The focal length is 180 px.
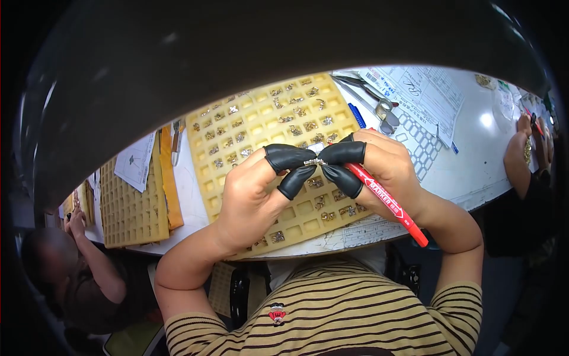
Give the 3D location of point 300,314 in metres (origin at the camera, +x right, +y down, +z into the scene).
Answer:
(0.015, 0.165, 0.176)

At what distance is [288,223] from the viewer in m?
0.242

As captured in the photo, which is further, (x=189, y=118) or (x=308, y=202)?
(x=189, y=118)

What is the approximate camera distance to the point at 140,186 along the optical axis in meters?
0.245

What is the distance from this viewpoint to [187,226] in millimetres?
270

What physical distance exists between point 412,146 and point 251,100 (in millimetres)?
271

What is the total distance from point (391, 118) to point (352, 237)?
0.183 m

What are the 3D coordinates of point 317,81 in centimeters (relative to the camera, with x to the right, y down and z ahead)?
(4.9, -15.8, 26.5)

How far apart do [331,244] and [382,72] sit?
0.291 meters

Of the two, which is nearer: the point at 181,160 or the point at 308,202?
the point at 308,202

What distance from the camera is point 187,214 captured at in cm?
27.6

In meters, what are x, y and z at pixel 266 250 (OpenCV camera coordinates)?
(-0.030, 0.102, 0.244)

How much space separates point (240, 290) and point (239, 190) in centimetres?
42.5

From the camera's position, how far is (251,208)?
0.497 ft

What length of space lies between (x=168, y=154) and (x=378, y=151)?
325mm

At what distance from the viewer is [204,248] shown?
18.4 cm

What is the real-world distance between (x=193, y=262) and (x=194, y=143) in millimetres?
189

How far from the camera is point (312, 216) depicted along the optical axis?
9.34 inches

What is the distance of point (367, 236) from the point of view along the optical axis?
0.779 ft

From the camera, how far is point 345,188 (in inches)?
6.17
